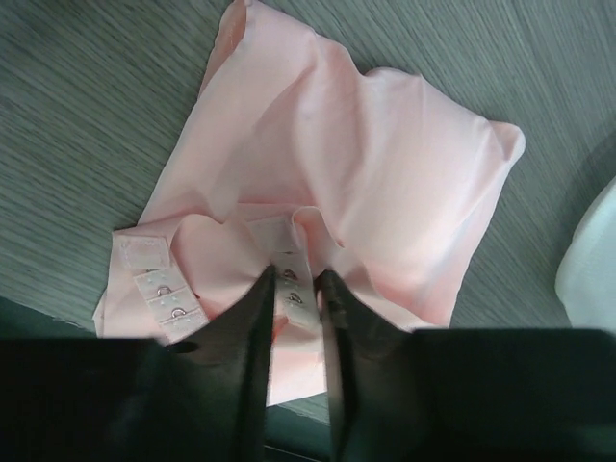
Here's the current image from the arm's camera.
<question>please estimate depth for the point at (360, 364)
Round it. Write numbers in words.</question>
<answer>six centimetres</answer>
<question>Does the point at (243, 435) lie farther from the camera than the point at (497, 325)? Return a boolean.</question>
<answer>false</answer>
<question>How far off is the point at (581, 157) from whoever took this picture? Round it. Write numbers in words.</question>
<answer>twenty-three centimetres</answer>
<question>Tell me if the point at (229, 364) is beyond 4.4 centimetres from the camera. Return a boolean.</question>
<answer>true</answer>
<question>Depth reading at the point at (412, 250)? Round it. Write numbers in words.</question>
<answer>seventeen centimetres</answer>
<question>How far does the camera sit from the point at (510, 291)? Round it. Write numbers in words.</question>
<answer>twenty-six centimetres</answer>
